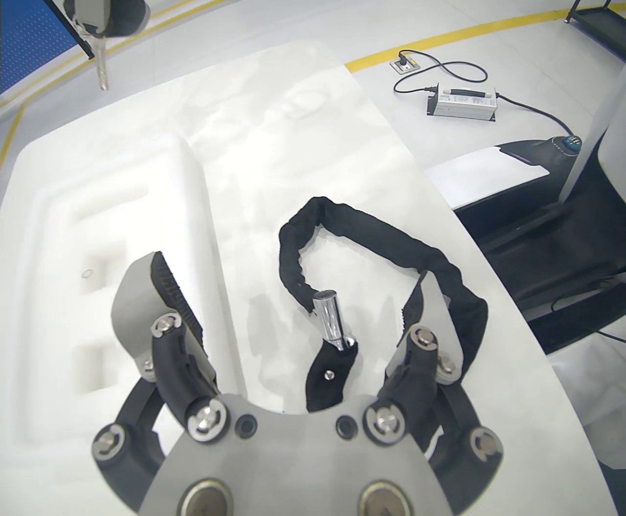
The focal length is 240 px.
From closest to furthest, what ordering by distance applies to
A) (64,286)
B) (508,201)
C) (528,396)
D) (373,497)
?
(373,497), (528,396), (64,286), (508,201)

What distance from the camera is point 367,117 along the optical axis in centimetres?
30.2

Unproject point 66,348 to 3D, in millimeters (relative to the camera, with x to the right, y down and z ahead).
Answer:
(-209, 77, 196)

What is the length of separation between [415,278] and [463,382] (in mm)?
91

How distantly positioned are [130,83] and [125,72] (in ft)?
0.720

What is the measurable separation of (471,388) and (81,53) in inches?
137.77

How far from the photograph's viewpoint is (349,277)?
0.225 m

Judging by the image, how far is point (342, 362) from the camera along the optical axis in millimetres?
178

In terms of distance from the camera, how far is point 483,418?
16.8 cm

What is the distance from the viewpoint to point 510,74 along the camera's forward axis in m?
1.017

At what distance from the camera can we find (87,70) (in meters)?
1.848

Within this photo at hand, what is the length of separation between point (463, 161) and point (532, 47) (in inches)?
52.91

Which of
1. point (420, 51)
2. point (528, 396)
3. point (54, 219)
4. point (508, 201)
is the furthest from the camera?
point (420, 51)

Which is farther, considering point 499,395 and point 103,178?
point 103,178

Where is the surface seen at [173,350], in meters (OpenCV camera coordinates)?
(-0.043, 0.030, 0.078)

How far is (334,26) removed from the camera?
139.5 cm

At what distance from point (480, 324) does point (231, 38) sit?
222.0 centimetres

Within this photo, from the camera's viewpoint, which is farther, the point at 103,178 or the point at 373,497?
the point at 103,178

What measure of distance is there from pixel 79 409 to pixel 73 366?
0.038 meters

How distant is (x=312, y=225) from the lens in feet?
0.755

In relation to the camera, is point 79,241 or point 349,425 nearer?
point 349,425

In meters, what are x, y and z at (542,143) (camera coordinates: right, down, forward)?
(0.569, -0.278, 0.500)

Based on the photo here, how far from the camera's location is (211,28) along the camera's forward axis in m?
1.673
